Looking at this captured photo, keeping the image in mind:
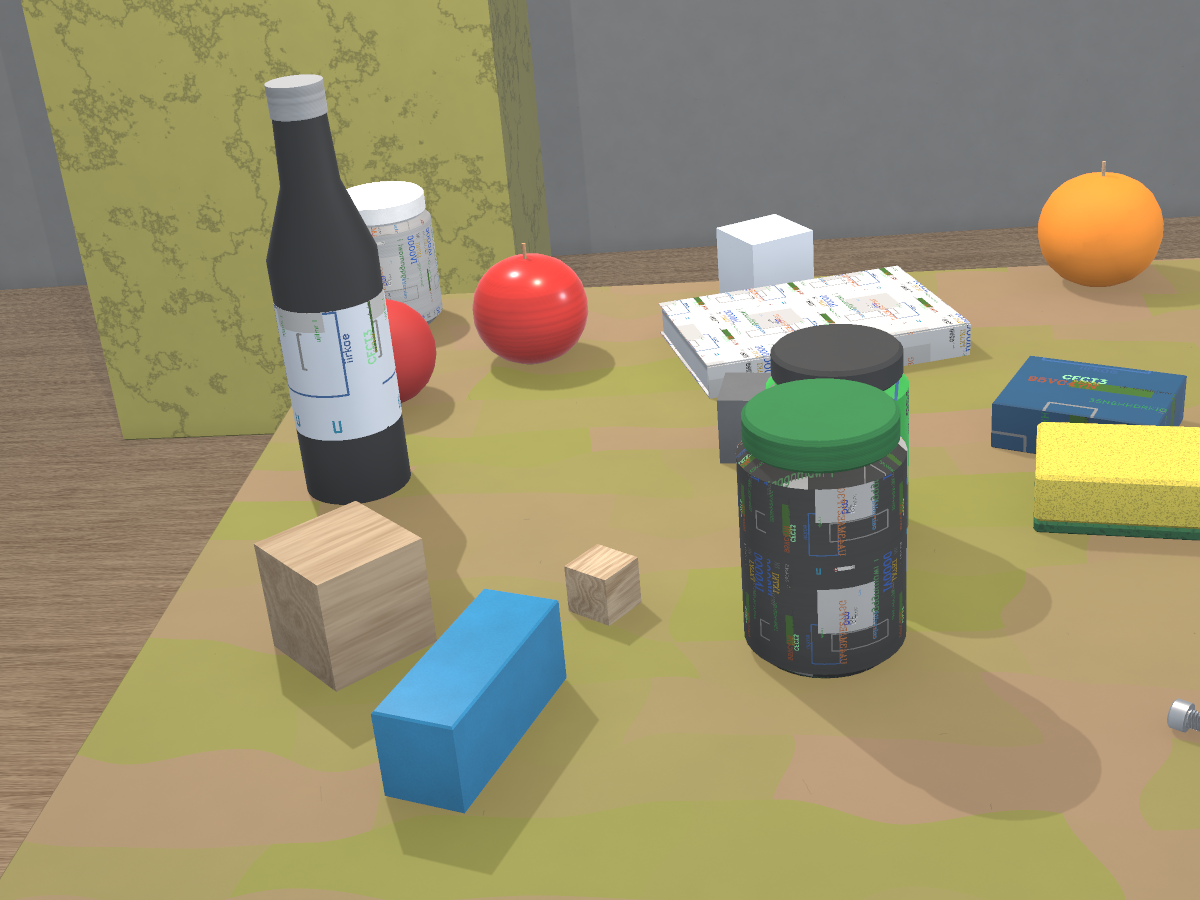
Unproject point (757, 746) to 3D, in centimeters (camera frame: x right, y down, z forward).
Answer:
(6.5, 12.3, 65.5)

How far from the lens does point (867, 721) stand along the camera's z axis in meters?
0.664

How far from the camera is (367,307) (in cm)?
84.5

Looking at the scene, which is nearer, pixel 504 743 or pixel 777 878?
pixel 777 878

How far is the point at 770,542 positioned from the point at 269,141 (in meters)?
2.376

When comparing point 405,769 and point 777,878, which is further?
point 405,769

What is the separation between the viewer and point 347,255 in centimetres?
82.9

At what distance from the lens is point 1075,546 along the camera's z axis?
0.780m

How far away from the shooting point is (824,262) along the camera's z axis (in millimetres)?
3786

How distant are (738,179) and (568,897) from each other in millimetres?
3423

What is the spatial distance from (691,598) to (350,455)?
22.2 cm

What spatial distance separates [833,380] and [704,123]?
3.225 meters

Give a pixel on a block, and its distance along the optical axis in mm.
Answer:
[763, 253], 1086 mm

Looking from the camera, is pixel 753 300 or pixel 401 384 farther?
pixel 753 300

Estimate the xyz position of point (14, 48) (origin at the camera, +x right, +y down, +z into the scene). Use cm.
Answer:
(-142.1, -97.4, 382.3)

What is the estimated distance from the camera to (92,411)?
10.883 feet

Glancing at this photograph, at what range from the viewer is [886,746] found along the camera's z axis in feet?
2.125

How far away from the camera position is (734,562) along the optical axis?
79.2 cm
